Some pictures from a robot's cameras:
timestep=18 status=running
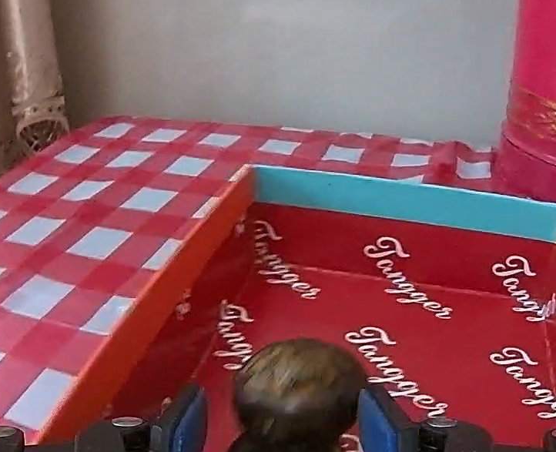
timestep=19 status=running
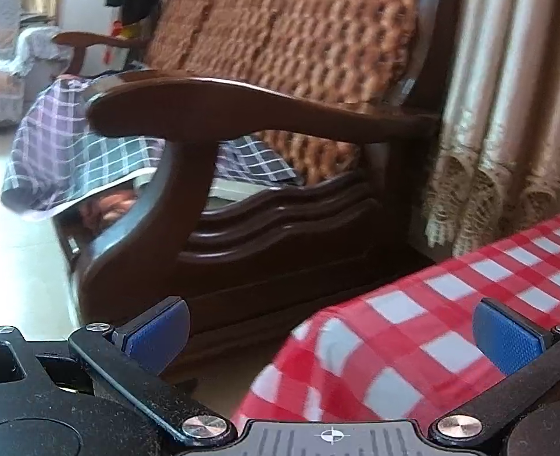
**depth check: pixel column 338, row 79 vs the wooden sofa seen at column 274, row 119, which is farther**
That's pixel column 338, row 79.

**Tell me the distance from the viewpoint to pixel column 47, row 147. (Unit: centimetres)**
74.3 centimeters.

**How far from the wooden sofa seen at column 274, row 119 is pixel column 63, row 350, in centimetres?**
They're about 46.3 centimeters apart.

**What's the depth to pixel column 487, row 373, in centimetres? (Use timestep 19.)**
Estimated at 23.9 centimeters.

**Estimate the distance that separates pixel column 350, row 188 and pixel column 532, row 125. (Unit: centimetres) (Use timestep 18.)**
Roughly 18.4 centimeters.

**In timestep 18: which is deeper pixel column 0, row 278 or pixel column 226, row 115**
Pixel column 226, row 115 is deeper.

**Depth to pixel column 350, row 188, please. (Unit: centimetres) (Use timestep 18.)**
About 29.0 centimeters from the camera.

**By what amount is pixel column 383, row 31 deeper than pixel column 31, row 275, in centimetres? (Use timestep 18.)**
Looks like 18.9 centimeters.

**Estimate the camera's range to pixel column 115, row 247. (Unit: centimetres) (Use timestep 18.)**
Around 34.0 centimeters.

